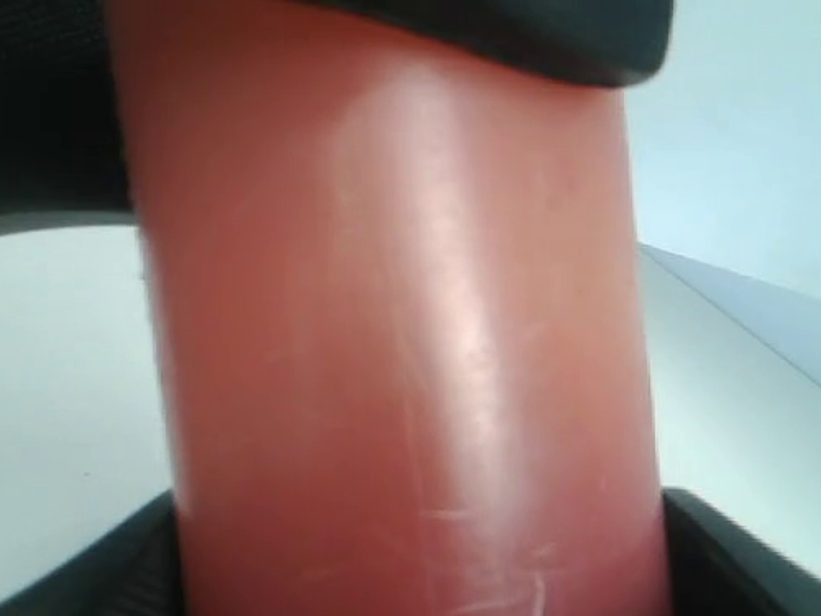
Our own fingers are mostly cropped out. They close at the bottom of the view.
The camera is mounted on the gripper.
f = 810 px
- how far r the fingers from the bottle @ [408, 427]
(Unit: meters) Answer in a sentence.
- From the fingertips, the distance to the bottle @ [408, 427] comes to 0.045 meters.
